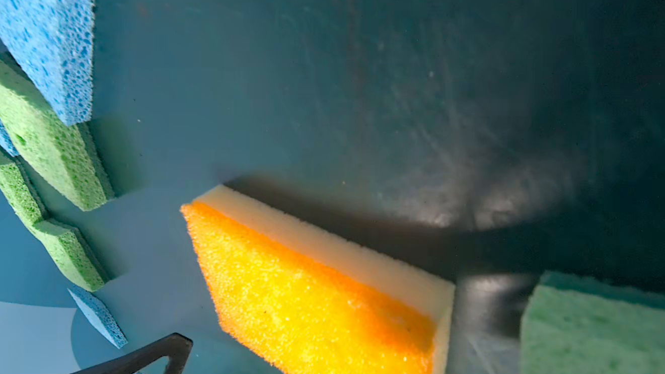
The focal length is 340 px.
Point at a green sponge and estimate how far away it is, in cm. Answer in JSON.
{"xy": [54, 146], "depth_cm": 21.4}
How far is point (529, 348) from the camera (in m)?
0.072
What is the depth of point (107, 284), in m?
0.435
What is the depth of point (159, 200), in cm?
21.4
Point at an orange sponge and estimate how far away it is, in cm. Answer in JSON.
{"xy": [329, 308], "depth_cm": 11.1}
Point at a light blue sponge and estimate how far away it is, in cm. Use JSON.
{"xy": [91, 306], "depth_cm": 51.0}
